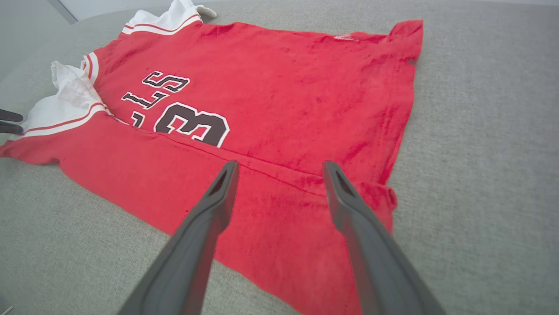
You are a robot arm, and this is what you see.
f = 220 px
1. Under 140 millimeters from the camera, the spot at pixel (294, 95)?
Nope.
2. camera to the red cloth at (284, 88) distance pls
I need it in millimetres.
210
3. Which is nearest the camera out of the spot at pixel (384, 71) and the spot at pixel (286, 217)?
spot at pixel (286, 217)
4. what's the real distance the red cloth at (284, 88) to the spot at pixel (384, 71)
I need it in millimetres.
91
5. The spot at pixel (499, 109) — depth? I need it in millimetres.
163
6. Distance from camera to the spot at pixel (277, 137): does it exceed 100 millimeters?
Yep.
